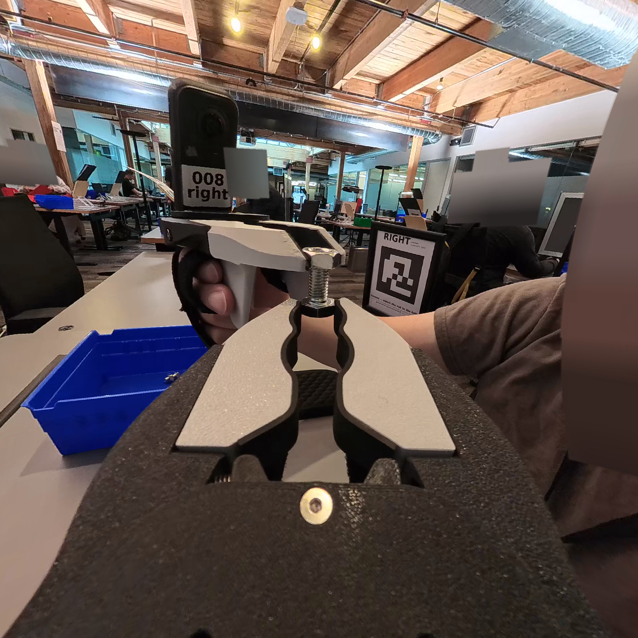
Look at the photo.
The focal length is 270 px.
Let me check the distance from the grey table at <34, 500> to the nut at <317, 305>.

17.9 in

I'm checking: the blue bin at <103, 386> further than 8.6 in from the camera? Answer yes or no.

yes

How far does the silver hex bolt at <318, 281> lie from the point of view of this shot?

4.9 in

